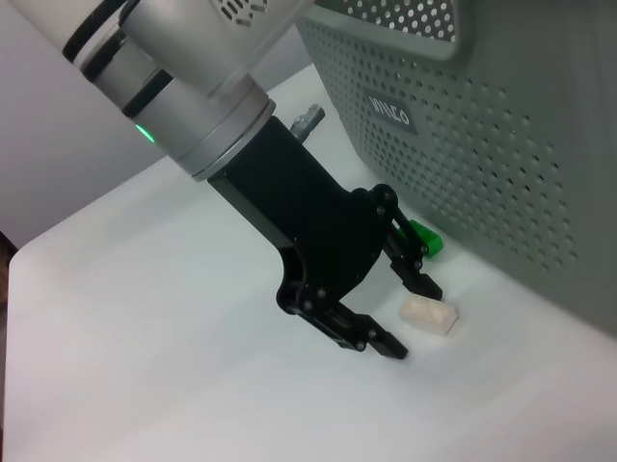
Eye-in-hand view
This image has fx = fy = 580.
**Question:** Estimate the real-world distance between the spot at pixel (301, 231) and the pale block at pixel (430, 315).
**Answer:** 0.118m

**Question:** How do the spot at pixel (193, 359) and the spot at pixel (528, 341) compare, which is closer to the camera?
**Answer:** The spot at pixel (528, 341)

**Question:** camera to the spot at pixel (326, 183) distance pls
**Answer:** 0.268m

